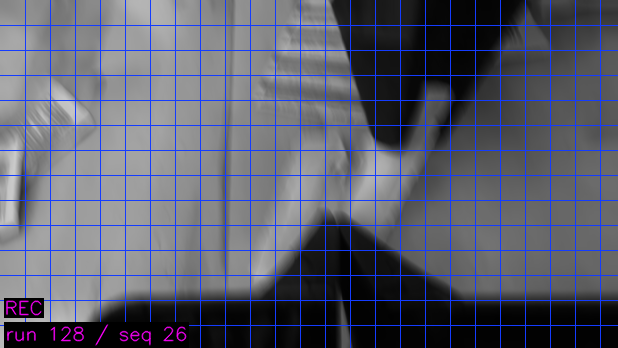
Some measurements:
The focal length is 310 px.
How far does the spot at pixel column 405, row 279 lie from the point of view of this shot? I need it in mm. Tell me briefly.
Estimated at 65 mm.
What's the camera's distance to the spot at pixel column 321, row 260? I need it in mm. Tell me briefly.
73 mm or so.
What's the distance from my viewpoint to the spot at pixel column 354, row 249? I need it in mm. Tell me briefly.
About 81 mm.
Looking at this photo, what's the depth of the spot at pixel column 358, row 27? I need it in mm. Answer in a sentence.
That's 74 mm.
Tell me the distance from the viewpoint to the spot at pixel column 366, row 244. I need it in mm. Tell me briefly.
Close to 83 mm.
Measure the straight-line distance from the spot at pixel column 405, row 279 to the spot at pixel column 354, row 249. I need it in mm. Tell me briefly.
About 18 mm.
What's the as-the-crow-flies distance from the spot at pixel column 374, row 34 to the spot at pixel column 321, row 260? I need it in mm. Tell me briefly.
Estimated: 55 mm.
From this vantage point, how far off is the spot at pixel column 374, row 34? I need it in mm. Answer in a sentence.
It's 73 mm away.
